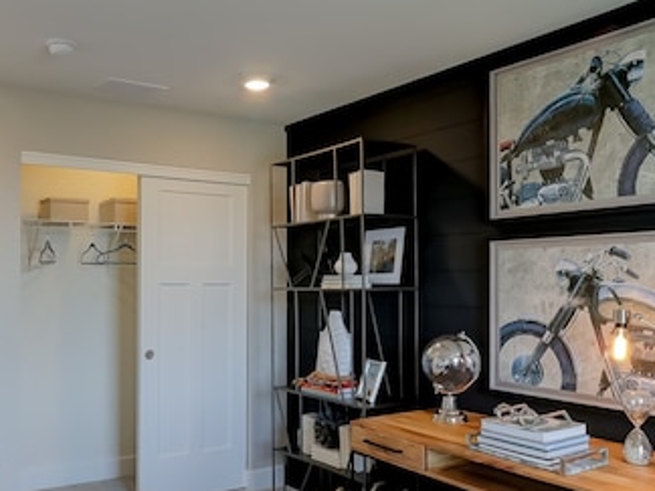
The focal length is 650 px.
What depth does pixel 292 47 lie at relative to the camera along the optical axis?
300cm

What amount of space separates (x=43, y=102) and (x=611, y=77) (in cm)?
274

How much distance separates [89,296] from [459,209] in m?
2.50

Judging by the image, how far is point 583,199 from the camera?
283 centimetres

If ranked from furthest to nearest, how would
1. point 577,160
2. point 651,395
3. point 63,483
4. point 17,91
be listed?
point 63,483 > point 17,91 > point 577,160 > point 651,395

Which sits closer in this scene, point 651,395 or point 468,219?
point 651,395

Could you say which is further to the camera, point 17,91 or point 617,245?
point 17,91

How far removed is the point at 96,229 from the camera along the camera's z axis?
4.33 meters

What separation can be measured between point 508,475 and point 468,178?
4.63ft

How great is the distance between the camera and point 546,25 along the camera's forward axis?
2896 millimetres

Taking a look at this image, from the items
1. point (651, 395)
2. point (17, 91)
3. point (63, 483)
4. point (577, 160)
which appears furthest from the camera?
point (63, 483)

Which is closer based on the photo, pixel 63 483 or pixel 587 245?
pixel 587 245

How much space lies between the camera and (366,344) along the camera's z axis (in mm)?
3792

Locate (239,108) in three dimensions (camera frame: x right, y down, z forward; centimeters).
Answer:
(-55, -83, 397)

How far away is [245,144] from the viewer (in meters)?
4.28

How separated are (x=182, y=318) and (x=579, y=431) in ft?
7.77

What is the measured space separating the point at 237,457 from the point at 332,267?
4.68 feet

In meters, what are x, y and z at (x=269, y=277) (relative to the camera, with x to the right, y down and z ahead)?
(-0.40, 0.22, 4.34)

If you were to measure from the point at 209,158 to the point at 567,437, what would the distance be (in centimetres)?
263

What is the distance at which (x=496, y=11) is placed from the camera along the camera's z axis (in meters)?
2.73

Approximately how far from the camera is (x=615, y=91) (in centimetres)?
276

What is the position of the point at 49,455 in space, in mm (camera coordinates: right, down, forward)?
(-1855, 1407, 4035)

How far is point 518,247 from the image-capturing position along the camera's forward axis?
9.97 ft
